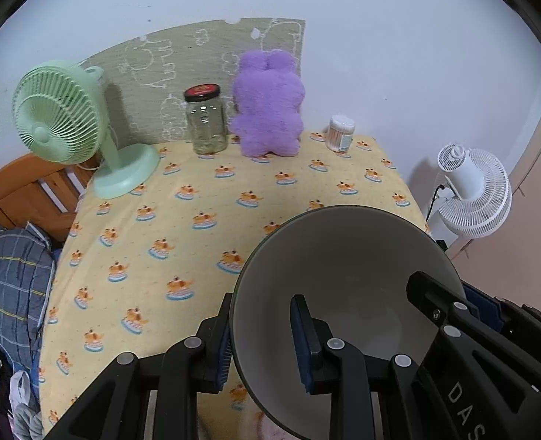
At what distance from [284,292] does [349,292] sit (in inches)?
1.97

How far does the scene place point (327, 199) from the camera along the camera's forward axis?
385 millimetres

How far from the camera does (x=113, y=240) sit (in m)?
0.32

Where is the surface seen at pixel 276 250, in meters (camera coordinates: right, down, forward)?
(0.003, 0.016, 0.116)

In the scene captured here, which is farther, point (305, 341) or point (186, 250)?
point (186, 250)

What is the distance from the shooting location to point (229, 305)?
0.324ft

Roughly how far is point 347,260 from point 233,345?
88 mm

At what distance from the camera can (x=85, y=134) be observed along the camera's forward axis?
0.798ft

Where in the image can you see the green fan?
[62, 112]

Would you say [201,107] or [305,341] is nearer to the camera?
[305,341]

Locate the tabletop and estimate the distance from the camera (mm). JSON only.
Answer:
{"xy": [195, 204], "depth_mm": 373}

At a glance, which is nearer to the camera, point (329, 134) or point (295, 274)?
point (295, 274)

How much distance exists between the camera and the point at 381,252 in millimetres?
130

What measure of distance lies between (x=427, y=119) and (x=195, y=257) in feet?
2.26

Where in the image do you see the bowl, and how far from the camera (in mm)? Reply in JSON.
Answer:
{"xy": [342, 278], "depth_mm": 138}

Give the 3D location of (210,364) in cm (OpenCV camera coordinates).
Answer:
(-2.0, 4.9, 6.4)

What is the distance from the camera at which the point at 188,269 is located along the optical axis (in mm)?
298

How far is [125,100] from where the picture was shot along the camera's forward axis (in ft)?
1.29

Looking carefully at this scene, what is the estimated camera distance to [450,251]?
1.03m

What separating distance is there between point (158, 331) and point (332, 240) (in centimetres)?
24.7
